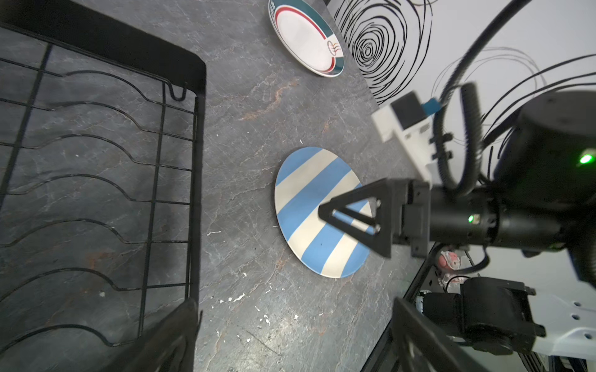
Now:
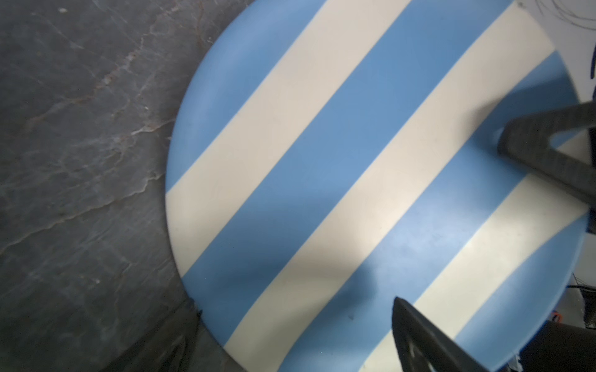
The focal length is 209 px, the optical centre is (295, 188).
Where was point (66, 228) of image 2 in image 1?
[246, 193]
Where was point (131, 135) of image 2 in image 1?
[261, 170]
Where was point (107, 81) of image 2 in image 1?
[257, 153]
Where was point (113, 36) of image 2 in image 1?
[259, 139]
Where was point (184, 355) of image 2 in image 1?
on the gripper
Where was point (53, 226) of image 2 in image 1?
[244, 192]
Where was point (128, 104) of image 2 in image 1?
[261, 160]
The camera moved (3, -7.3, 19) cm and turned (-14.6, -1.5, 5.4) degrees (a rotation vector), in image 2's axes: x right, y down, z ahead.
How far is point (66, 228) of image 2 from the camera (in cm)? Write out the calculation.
Match in image 1: (246, 193)
Lens distortion: small
Corrected for the turn = (246, 193) rotated by (14.6, 1.5, -5.4) degrees = (249, 144)
Shift in x = 249 − 66 = 183 px
Pixels from centre = 249 − 295 = -46 px
Depth = (focal length × move right − pixels from centre × move ahead) / shift = (209 × 3 − (-46) × 19) / 183 = (627 − (-874)) / 183 = 1501 / 183 = 8.2 cm
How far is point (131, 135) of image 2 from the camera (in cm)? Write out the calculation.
Match in image 1: (261, 170)
Lens distortion: small
Corrected for the turn = (261, 170) rotated by (14.6, 1.5, -5.4) degrees = (261, 117)
Shift in x = 261 − 131 = 130 px
Pixels from centre = 261 − 295 = -34 px
Depth = (focal length × move right − pixels from centre × move ahead) / shift = (209 × 3 − (-34) × 19) / 130 = (627 − (-646)) / 130 = 1273 / 130 = 9.8 cm
